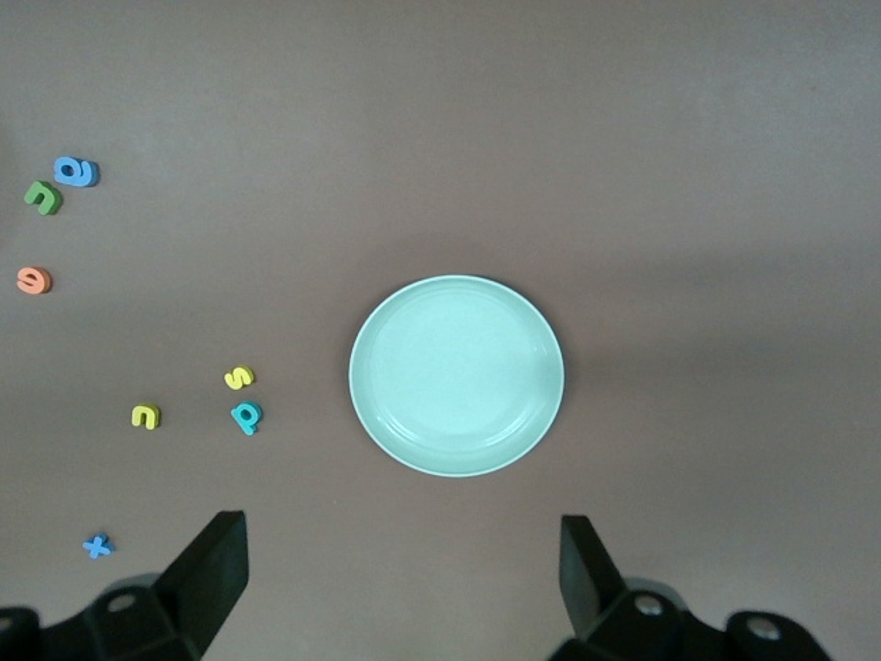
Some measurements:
Tell me how far into the scene the green plate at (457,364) sits, measured from the camera. Measure in cm. Round it. -> About 51 centimeters
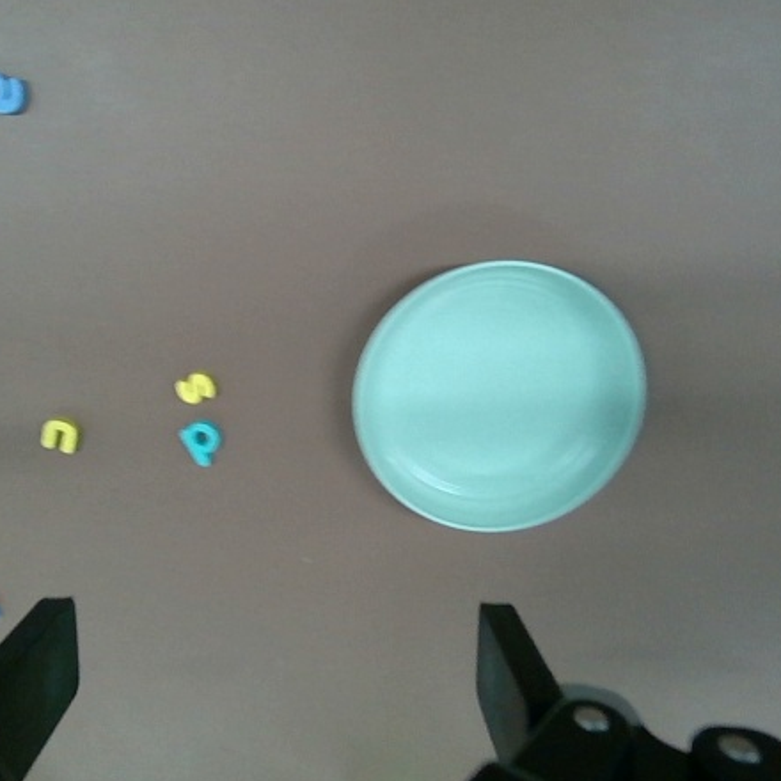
Tell me how far into the scene the green plate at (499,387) sits, measured from the camera. Measure in cm. Round it. -> About 49 centimeters
